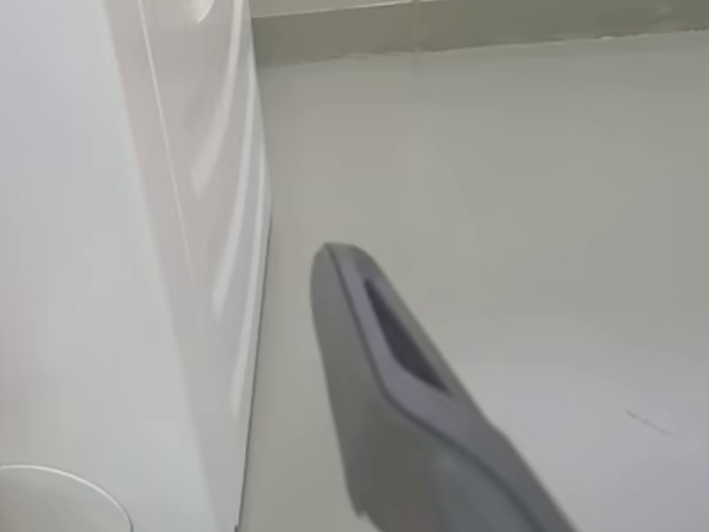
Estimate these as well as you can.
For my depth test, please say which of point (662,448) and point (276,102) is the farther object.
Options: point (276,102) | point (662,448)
point (276,102)
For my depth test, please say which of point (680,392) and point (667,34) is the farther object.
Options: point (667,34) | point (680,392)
point (667,34)
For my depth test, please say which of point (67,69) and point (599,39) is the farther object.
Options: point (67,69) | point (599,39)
point (599,39)
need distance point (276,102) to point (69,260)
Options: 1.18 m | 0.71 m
0.71 m
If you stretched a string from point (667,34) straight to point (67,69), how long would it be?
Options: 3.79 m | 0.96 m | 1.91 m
0.96 m
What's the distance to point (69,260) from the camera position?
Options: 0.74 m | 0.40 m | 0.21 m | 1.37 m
0.40 m
